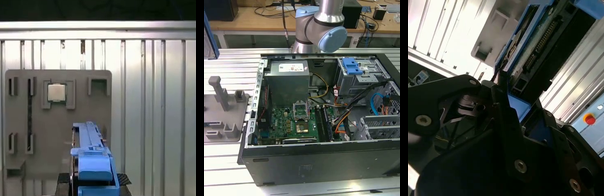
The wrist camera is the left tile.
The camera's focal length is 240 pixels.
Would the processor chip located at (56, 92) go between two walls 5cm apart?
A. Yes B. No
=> A
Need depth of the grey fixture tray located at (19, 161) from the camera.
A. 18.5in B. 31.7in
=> A
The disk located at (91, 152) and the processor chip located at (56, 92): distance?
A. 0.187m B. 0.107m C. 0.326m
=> C
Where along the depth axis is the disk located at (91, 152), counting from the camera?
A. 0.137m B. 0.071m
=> A
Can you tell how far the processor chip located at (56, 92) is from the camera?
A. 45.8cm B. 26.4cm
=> A
